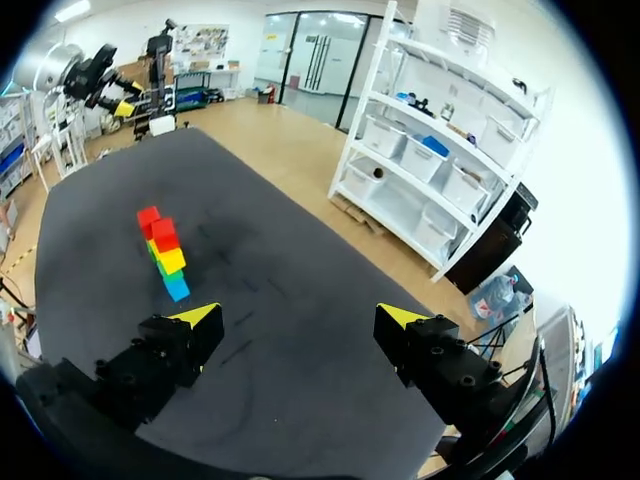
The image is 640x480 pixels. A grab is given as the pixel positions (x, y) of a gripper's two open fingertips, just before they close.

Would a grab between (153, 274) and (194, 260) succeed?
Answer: No

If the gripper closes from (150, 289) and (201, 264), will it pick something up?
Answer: No

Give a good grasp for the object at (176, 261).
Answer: [[144, 249], [183, 232]]

